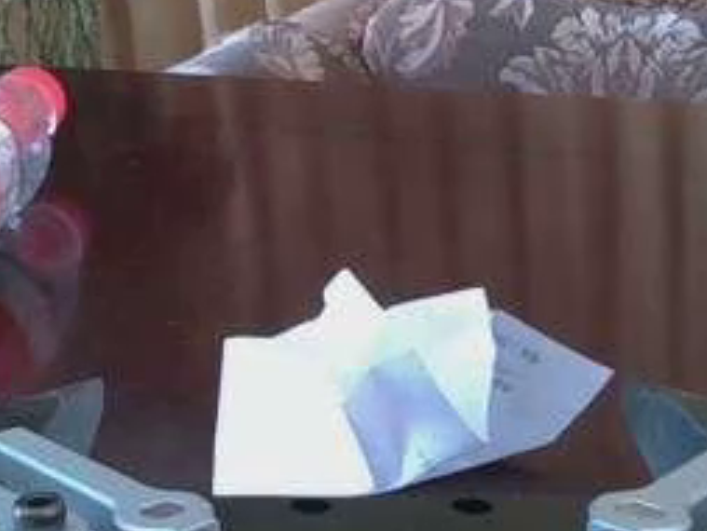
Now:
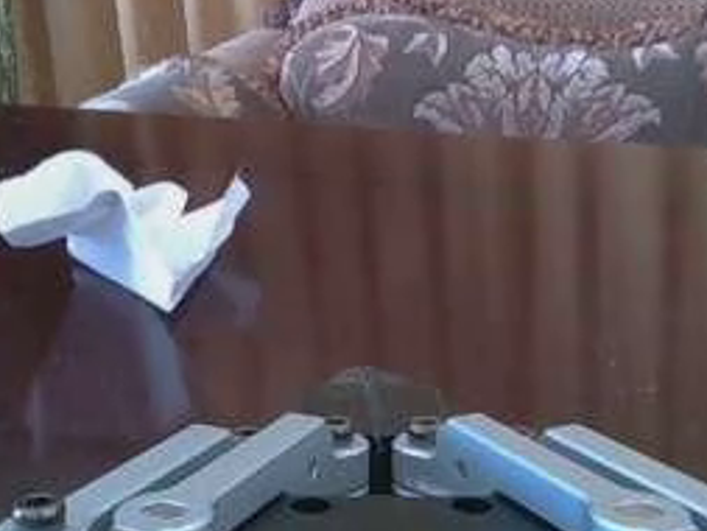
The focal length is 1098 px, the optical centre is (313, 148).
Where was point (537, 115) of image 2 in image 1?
[627, 79]
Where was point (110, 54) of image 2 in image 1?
[188, 21]
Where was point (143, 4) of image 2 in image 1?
out of view
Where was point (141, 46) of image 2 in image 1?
[219, 12]
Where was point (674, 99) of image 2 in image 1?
out of view
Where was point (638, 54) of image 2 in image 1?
out of view
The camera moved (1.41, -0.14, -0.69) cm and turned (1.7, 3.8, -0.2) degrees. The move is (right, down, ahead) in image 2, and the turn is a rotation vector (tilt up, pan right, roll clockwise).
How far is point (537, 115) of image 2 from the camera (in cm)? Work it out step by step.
In image 1: (627, 79)
Lens distortion: small
With the camera's turn undone = (627, 79) rotated by (-1.7, -3.8, 0.2) degrees = (549, 113)
Parallax in x = 549 - 537 = 12 px
Pixels from centre = 549 - 313 = 236 px
Depth = (focal length * move right - pixels from centre * move ahead) / parallax = (1098 * 1.41 - 236 * (-0.69)) / 12 = (1548.18 - (-162.84)) / 12 = 1711.02 / 12 = 142.6 cm
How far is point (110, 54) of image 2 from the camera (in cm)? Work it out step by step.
In image 1: (188, 21)
Lens distortion: small
With the camera's turn undone = (188, 21) rotated by (-1.7, -3.8, 0.2) degrees = (114, 52)
Parallax in x = 114 - 110 = 4 px, too small to triangulate
Estimated depth ≈ 276.1 cm
